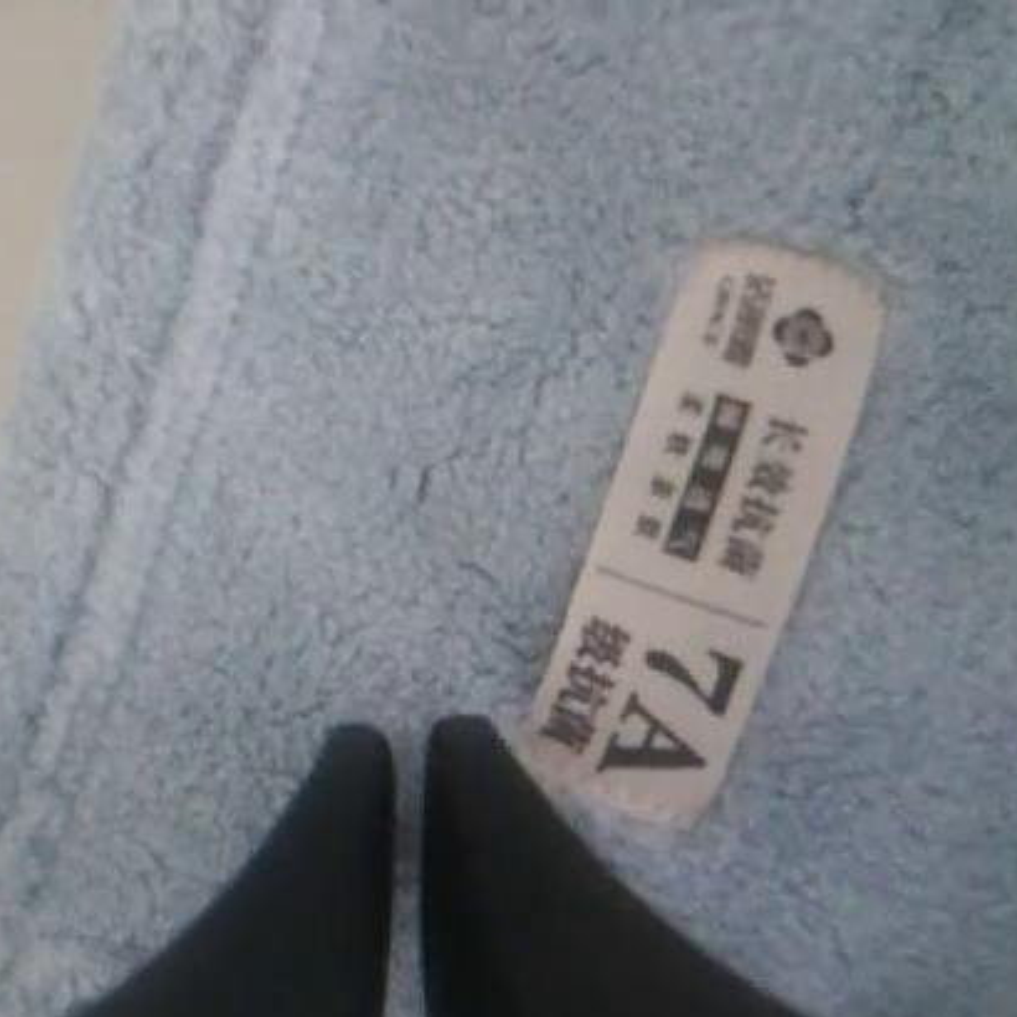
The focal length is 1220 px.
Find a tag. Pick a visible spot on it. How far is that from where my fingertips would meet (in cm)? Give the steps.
Where the fingertips would meet: pixel (424, 865), depth ≈ 12.0 cm
Tag: pixel (723, 484), depth ≈ 12.8 cm
Ahead = object depth - fingertip depth = 12.8 - 12.0 = 0.8 cm
Right of the fingertips ≈ 3.1 cm
Down from the fingertips ≈ -3.8 cm
Straight-line distance = √(ahead² + right² + down²) = √(0.8² + 3.1² + (-3.8)²) = 5.0 cm
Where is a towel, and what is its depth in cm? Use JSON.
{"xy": [375, 246], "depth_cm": 13.4}
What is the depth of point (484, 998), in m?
0.072
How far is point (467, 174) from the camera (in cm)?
13.2
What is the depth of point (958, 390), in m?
0.124
